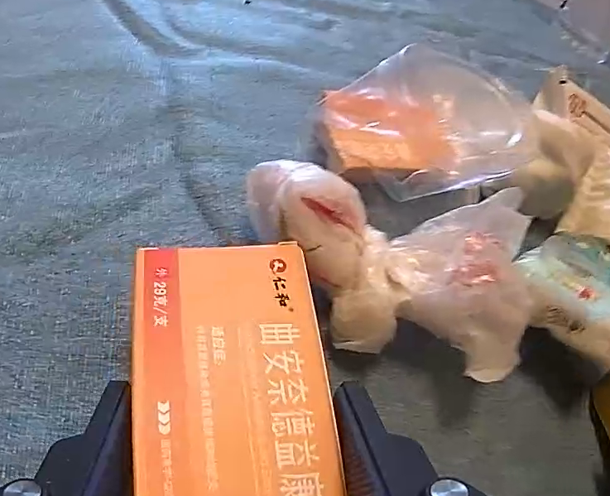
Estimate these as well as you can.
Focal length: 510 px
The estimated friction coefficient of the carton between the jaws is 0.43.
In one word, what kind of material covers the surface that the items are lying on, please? Fabric
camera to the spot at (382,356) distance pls 16.6 cm, roughly.
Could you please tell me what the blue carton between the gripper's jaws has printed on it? The carton is orange, with Chinese text.
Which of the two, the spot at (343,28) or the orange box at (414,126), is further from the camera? The spot at (343,28), I'd say.
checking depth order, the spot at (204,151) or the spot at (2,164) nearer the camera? Looks like the spot at (2,164).
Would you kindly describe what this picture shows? A black gripper holds an orange carton with Chinese writing above a grey-green cloth, with several plastic-wrapped items lying nearby.
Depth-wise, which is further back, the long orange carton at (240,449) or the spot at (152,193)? That's the spot at (152,193).
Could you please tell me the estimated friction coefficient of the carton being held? The estimated friction coefficient of the carton is 0.43.
